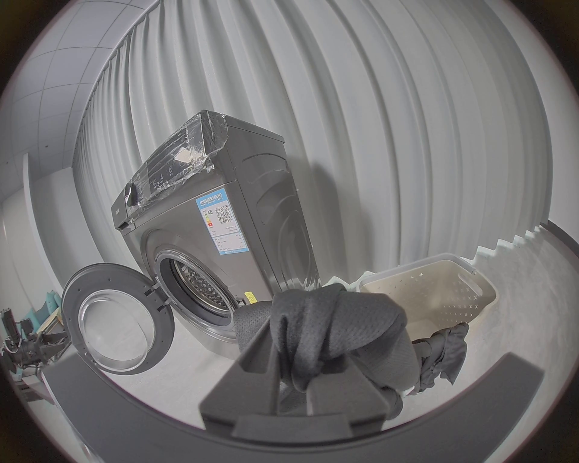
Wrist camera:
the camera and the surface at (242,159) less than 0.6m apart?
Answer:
yes
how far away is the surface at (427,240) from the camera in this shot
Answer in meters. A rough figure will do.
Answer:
Roughly 0.68m.
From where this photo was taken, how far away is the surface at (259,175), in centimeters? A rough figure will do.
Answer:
Around 33cm.
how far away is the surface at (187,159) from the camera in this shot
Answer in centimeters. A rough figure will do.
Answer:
Looks like 21cm.
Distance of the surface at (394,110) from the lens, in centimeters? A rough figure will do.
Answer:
About 52cm from the camera.
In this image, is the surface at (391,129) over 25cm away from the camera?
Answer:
yes
